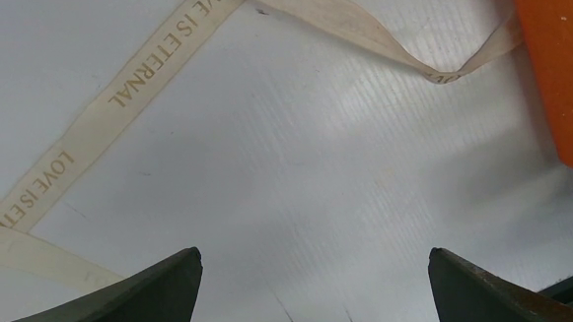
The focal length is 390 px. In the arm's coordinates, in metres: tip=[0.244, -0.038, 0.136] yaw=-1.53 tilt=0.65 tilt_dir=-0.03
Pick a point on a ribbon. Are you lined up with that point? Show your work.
Ribbon: pixel (296, 0)
Going straight down, the gripper lands at: (307, 194)
Offset right in the image ≈ -0.006 m
Offset up in the image ≈ 0.122 m
Image right, in the arm's axes = (cos(yaw), sin(yaw)) = (cos(-1.53), sin(-1.53)) = (0.041, -0.999)
Image up, in the arm's axes = (-sin(yaw), cos(yaw)) = (0.999, 0.041)
Move = offset right × image right + offset up × image up = -0.006 × (0.041, -0.999) + 0.122 × (0.999, 0.041) = (0.122, 0.011) m
New position = tip + move = (0.244, -0.038) + (0.122, 0.011) = (0.366, -0.027) m
Distance to move = √(0.122² + 0.011²) = 0.122 m
Lined up (within 0.02 m)? 0.122 ≥ 0.02, so no
